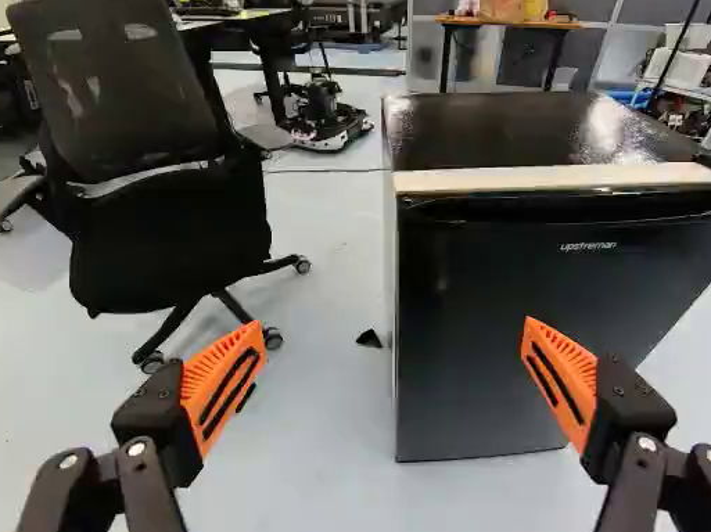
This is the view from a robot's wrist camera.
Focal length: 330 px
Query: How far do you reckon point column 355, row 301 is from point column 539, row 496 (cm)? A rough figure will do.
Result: approx. 81 cm
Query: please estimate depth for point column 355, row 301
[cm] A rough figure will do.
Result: approx. 130 cm
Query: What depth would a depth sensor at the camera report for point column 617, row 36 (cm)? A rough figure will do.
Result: approx. 233 cm
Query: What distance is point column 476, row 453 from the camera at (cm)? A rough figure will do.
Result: approx. 82 cm
